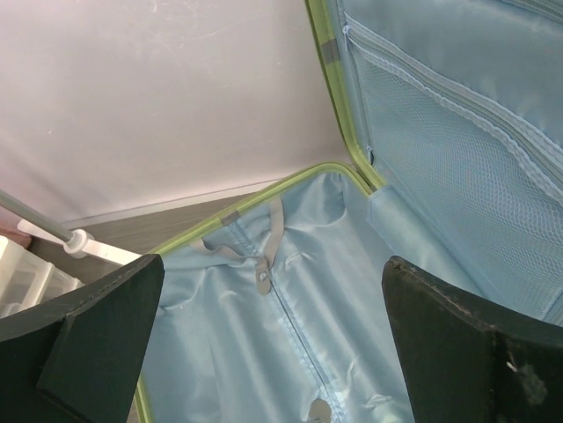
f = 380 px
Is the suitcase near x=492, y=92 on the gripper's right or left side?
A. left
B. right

B

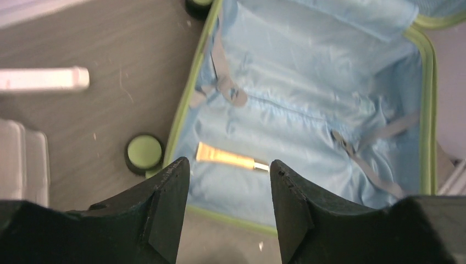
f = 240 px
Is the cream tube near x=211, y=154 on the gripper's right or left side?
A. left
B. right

A

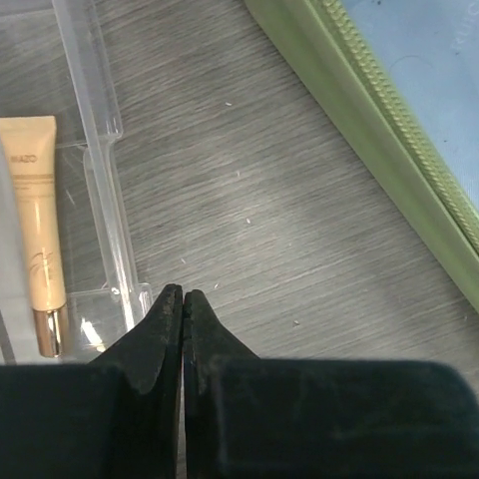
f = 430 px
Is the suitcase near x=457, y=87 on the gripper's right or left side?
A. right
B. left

A

